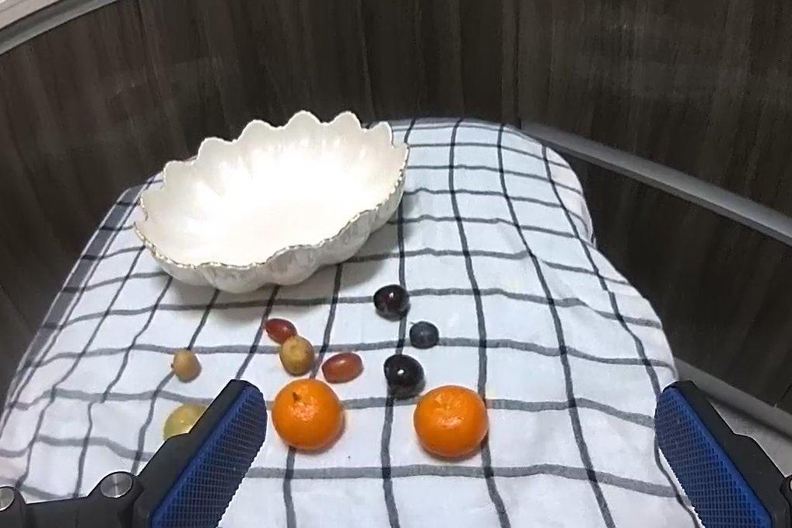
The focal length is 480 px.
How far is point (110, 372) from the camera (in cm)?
31.6
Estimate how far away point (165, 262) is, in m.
0.335
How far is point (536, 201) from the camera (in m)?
0.485
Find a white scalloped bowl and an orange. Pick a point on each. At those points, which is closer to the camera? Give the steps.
White scalloped bowl: pixel (274, 205), depth ~ 50.3 cm
Orange: pixel (451, 416), depth ~ 26.2 cm
Compare the depths: 26.2 < 50.3
Closer to the camera: orange
